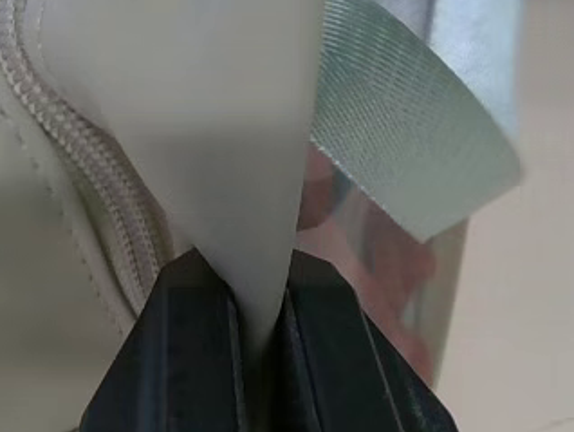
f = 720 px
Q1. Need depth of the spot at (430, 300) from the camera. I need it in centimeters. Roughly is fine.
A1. 20 centimeters.

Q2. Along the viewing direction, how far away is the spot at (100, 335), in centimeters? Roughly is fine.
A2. 11 centimeters.

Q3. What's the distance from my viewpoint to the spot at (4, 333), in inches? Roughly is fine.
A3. 4 inches.

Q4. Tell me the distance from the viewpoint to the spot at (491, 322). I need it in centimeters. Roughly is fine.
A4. 20 centimeters.

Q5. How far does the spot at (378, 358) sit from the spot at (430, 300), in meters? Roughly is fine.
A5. 0.14 meters.

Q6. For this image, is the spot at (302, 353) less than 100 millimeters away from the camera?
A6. Yep.

